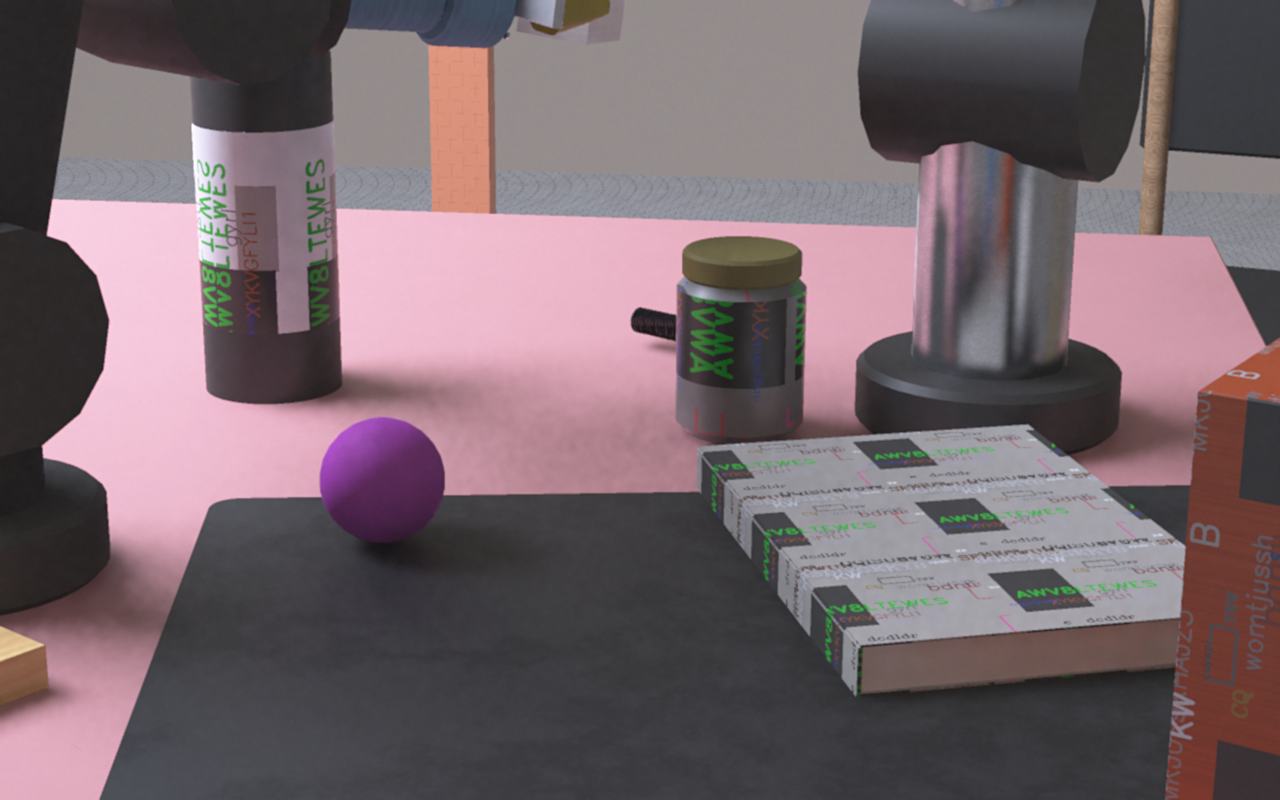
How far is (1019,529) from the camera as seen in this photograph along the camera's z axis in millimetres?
987

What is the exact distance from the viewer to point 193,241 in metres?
1.62

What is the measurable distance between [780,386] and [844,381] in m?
0.13

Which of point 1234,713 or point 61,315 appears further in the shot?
point 61,315

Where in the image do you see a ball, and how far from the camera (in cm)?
(382, 480), 99.7 cm

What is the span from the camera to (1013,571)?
93.9cm

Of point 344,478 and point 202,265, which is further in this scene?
point 202,265

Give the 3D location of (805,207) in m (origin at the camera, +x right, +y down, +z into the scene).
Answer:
(0.378, -0.440, 5.174)

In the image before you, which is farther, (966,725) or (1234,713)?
(966,725)

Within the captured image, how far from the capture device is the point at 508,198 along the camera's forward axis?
17.236ft

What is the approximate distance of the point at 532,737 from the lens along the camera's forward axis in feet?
2.74

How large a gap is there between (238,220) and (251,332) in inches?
2.44

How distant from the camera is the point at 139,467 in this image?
3.724ft

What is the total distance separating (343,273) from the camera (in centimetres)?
152.8

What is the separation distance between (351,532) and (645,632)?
0.527 ft

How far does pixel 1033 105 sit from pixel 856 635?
34.6 centimetres

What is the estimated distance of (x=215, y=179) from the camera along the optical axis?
3.967 ft

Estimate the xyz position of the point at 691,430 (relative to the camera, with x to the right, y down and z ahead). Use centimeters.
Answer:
(2.7, 1.6, 117.9)
